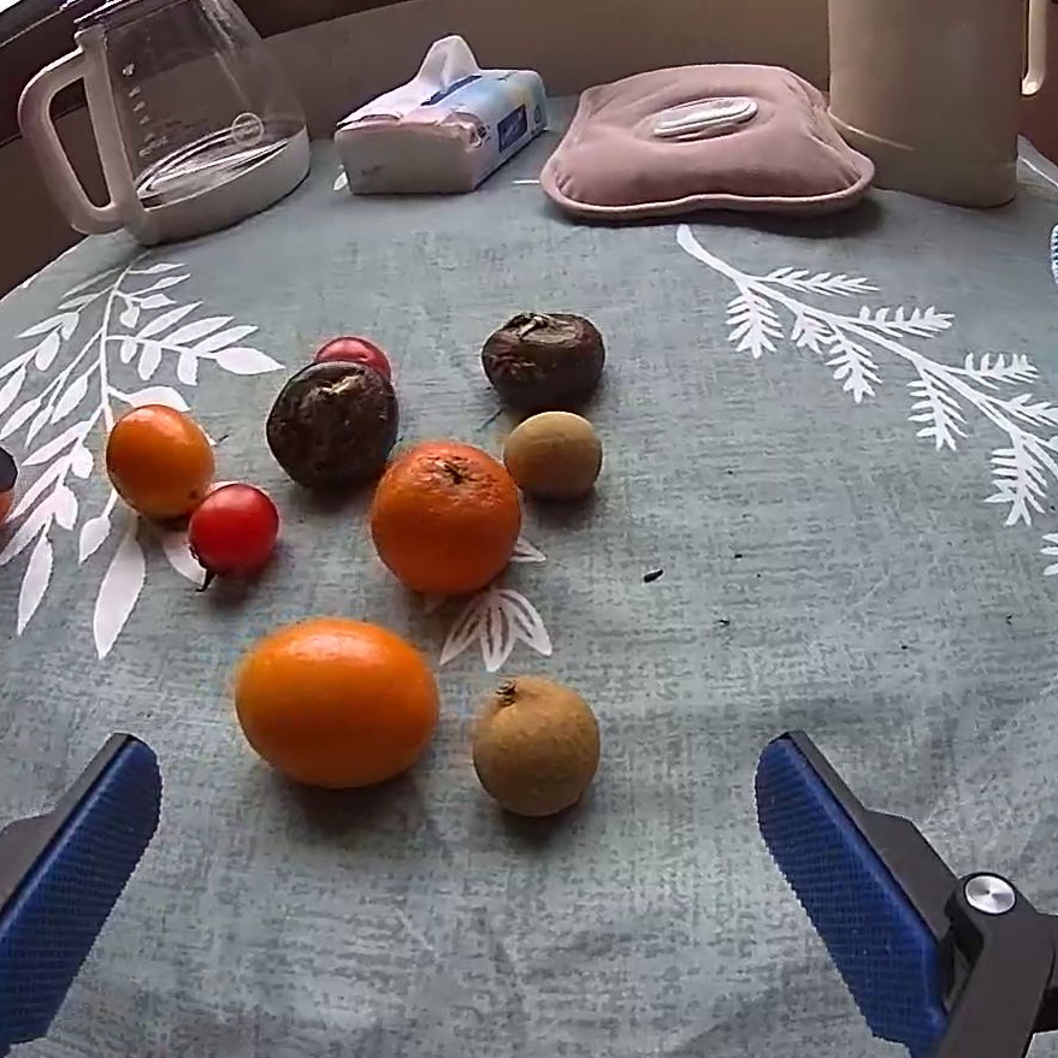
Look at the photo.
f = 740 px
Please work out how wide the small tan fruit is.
Approx. 2.5 cm
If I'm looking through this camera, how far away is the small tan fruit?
Approx. 13.7 cm
